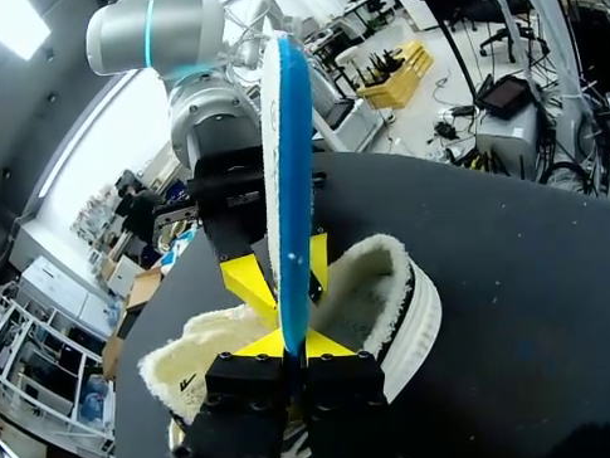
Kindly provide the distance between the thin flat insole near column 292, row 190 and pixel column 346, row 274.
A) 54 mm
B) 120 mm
B) 120 mm
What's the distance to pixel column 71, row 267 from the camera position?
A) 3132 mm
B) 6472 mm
A) 3132 mm
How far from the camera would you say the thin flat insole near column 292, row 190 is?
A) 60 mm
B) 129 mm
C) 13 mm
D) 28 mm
A) 60 mm
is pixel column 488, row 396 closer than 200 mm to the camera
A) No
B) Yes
B) Yes
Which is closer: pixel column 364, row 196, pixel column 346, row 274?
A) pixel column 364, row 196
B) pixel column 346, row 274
B) pixel column 346, row 274
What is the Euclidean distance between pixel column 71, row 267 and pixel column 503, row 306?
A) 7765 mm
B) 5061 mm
B) 5061 mm
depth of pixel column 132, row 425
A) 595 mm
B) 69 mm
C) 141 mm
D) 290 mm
D) 290 mm
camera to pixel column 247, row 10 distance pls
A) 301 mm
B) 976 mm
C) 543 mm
B) 976 mm
